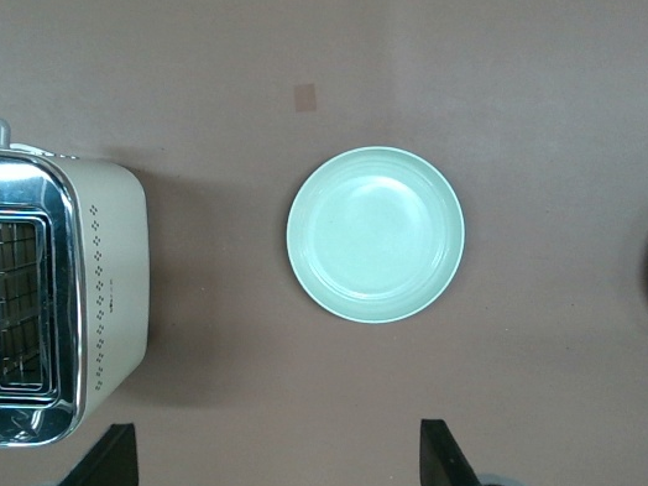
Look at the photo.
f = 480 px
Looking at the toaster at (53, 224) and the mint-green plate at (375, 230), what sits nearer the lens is the toaster.
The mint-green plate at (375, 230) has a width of 20 centimetres.
